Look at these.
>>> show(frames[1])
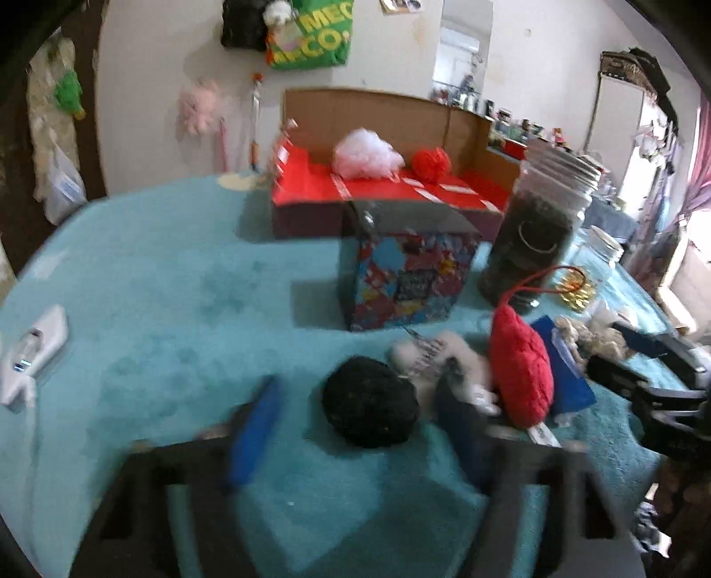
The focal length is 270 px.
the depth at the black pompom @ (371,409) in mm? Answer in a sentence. The black pompom @ (371,409) appears at a camera distance of 99 millimetres.
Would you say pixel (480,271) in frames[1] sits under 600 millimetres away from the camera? yes
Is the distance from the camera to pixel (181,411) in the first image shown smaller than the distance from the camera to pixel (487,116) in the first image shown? yes
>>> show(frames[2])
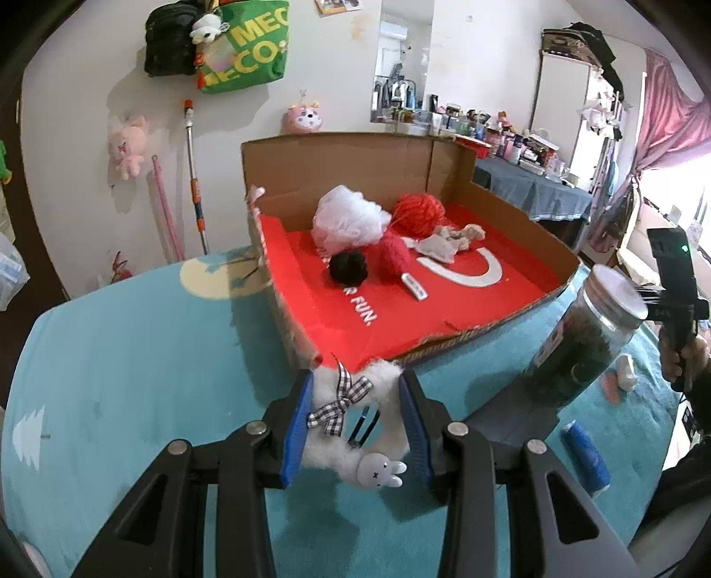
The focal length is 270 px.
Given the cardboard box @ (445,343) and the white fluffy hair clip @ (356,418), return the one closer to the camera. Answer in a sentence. Of the cardboard box @ (445,343) and the white fluffy hair clip @ (356,418), the camera is closer to the white fluffy hair clip.
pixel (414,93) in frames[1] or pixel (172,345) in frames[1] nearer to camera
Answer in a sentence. Measured from the camera, the closer of pixel (414,93) in frames[1] and pixel (172,345) in frames[1] is pixel (172,345) in frames[1].
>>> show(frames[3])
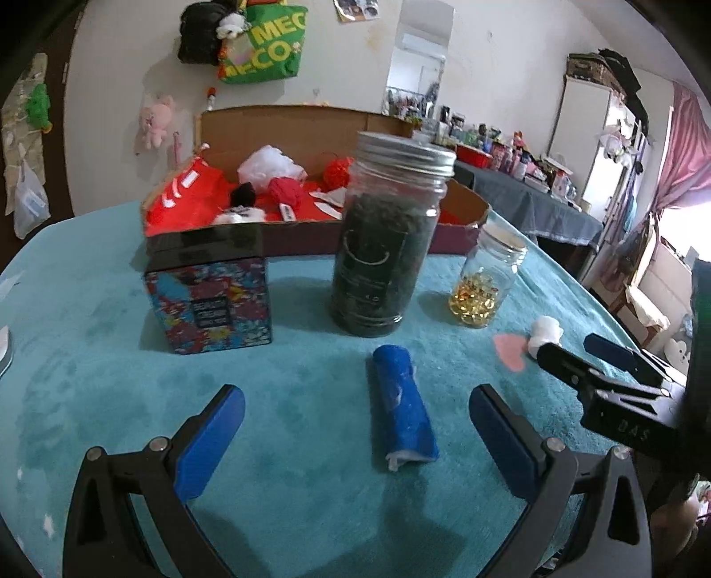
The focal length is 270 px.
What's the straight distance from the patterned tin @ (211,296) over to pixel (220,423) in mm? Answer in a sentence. The patterned tin @ (211,296) and pixel (220,423) are 73 millimetres apart.
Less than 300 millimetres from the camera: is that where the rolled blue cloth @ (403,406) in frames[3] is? yes
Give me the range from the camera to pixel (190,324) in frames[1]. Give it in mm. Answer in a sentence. The estimated depth of pixel (190,324) in frames[1] from the camera is 148 millimetres.
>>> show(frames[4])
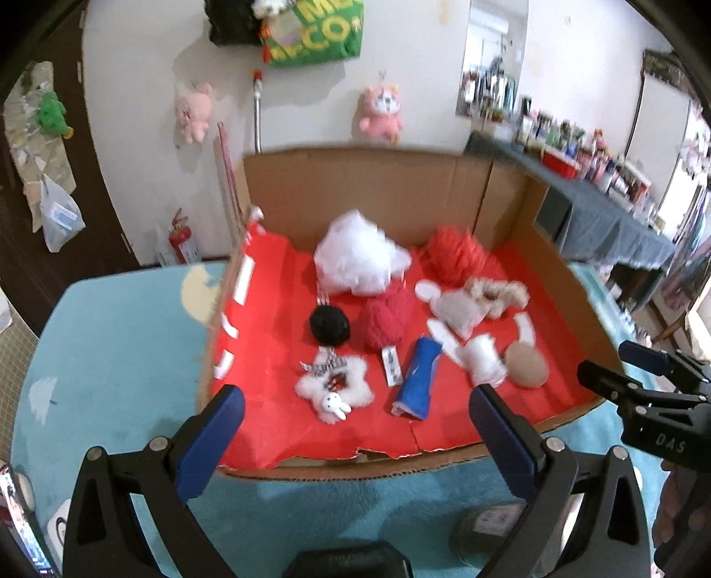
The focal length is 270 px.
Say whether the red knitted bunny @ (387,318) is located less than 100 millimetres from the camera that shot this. no
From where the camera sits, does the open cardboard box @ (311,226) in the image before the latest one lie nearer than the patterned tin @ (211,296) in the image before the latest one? no
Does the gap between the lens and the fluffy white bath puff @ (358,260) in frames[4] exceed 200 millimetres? yes
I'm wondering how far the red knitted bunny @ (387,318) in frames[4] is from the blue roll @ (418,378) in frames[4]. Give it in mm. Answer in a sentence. Going straight from the blue roll @ (418,378) in frames[4] to the red knitted bunny @ (387,318) in frames[4] covers 56 millimetres.
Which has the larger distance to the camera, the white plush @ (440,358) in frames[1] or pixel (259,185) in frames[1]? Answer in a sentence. Of the white plush @ (440,358) in frames[1] and pixel (259,185) in frames[1], the camera is farther from pixel (259,185) in frames[1].
